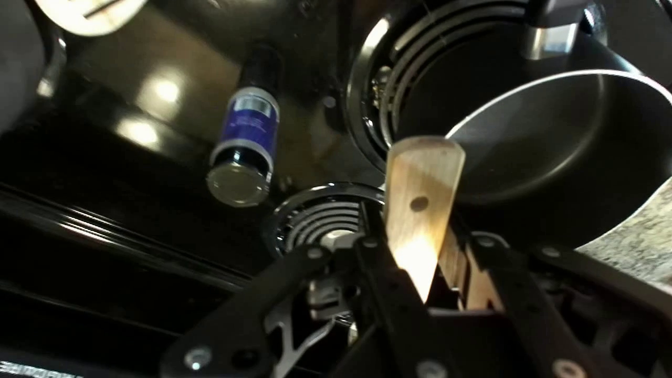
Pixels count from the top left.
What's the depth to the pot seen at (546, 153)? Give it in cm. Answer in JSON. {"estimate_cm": 37.9}
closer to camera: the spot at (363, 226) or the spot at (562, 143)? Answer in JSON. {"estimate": "spot at (363, 226)"}
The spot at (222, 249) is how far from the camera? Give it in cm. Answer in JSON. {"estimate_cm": 51.1}
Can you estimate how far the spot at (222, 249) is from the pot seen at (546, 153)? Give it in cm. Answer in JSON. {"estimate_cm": 39.8}
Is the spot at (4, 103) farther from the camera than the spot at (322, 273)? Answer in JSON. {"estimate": true}
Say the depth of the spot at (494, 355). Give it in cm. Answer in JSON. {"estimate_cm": 8.3}
